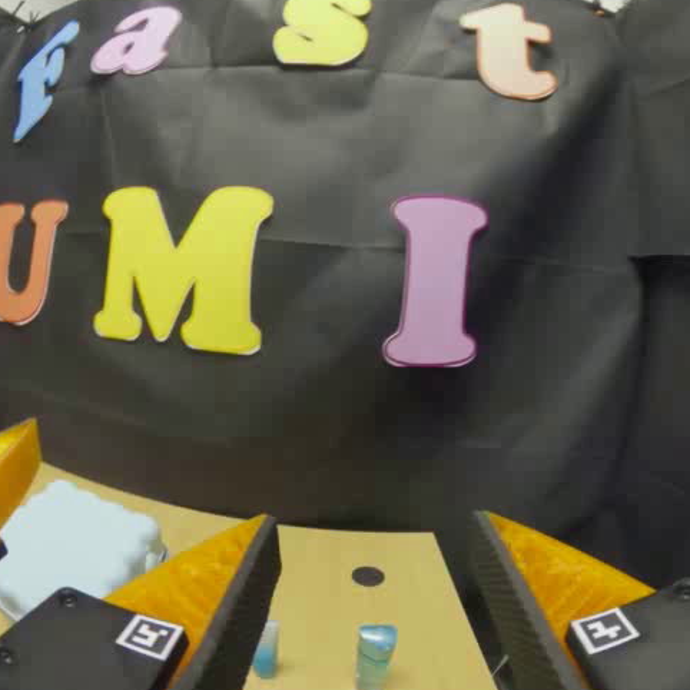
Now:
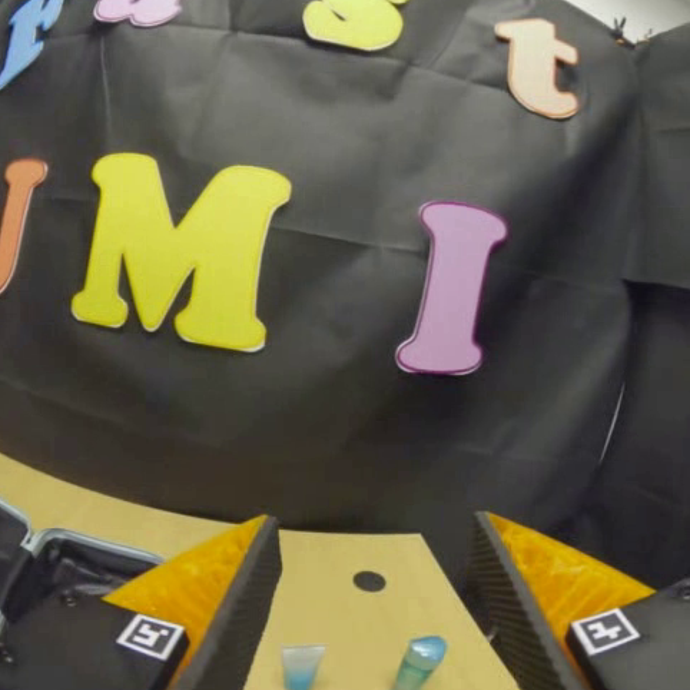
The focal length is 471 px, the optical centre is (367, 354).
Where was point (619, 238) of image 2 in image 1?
[616, 218]
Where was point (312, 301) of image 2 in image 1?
[300, 304]
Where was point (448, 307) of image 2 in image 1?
[432, 299]
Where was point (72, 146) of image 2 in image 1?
[83, 186]
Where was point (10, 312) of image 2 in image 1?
[41, 333]
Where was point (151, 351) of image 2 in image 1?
[162, 359]
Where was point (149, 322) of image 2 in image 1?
[159, 334]
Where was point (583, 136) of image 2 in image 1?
[563, 113]
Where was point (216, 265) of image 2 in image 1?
[213, 278]
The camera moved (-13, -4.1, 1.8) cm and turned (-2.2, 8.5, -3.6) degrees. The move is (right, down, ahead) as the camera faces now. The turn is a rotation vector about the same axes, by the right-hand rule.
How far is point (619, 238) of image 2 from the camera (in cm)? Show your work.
Match in image 1: (616, 218)
Lens distortion: too large to triangulate
Depth ≈ 86.5 cm
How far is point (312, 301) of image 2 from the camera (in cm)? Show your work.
Match in image 1: (300, 304)
Lens distortion: too large to triangulate
Depth ≈ 73.9 cm
